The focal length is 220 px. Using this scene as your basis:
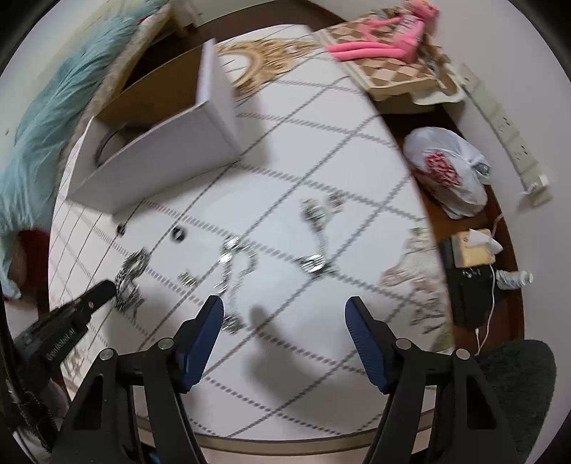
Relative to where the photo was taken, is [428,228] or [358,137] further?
[358,137]

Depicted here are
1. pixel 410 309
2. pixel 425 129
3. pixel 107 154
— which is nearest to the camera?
pixel 410 309

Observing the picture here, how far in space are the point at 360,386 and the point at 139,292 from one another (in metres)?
0.20

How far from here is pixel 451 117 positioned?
0.49 metres

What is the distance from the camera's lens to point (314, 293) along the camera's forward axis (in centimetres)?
14.2

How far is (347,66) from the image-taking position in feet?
1.53

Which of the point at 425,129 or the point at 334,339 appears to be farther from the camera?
the point at 425,129

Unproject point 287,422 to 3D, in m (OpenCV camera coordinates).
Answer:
(0.003, 0.134, 0.124)

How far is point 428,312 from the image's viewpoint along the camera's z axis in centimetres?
12.2

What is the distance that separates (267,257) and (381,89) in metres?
0.56

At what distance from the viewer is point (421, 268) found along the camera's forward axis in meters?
0.13

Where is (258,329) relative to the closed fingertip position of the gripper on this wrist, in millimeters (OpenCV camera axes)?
(-19, 24, 15)

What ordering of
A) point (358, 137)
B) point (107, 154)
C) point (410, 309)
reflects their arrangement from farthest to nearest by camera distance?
1. point (107, 154)
2. point (358, 137)
3. point (410, 309)

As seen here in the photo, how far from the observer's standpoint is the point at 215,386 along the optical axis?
0.14 m

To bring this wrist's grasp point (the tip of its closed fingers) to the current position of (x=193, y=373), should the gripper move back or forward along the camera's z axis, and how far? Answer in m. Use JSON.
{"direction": "back", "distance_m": 0.064}

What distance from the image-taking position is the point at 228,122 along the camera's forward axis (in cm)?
15.0

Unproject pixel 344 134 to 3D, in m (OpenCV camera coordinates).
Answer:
(0.051, -0.089, 0.161)

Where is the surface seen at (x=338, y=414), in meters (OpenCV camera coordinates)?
(0.040, 0.124, 0.119)

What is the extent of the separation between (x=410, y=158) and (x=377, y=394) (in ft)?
1.95

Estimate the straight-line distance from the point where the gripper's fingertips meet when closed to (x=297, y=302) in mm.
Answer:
16

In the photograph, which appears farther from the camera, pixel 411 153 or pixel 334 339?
pixel 411 153

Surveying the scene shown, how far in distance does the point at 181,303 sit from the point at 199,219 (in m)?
0.07

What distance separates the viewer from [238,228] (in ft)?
0.53

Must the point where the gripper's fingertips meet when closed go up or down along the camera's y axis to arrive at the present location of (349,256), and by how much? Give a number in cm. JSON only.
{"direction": "up", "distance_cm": 2.7}

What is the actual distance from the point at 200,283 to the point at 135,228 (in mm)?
101

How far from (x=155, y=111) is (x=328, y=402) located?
33.6cm

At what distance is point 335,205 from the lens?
15.1cm
